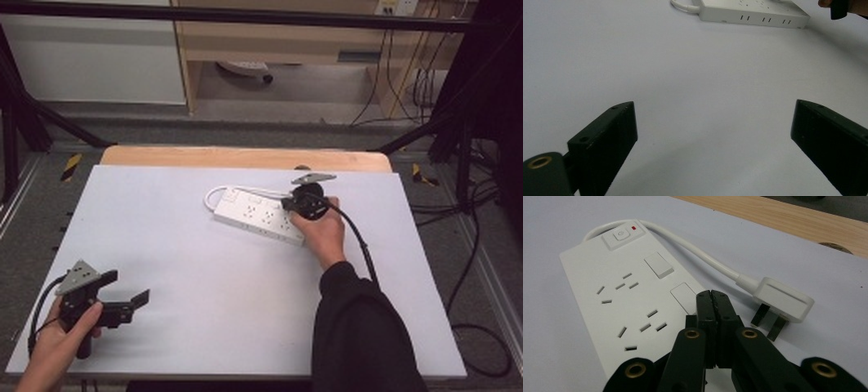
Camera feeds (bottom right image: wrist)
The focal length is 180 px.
**Question:** what is distance of the sockets at (642, 328) to the camera
**Answer:** ~11.9 cm

**Question:** In this image, which is closer: the plug at (784, 303) or the surface at (780, 280)?
**Answer:** the plug at (784, 303)

**Question:** Estimate the distance between the camera and the surface at (599, 312).
**Answer:** ~12.9 cm

